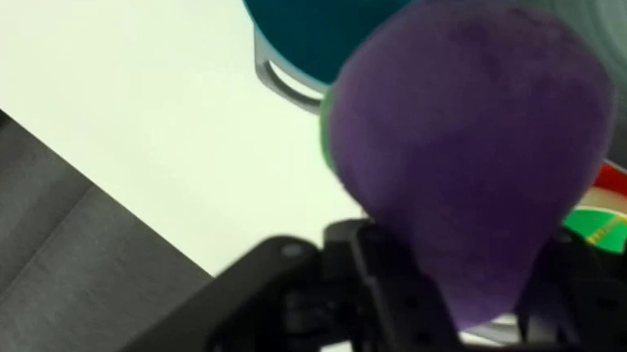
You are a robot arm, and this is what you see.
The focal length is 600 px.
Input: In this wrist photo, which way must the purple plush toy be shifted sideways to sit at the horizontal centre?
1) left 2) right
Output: 1
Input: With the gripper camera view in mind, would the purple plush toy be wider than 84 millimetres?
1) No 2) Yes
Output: 1
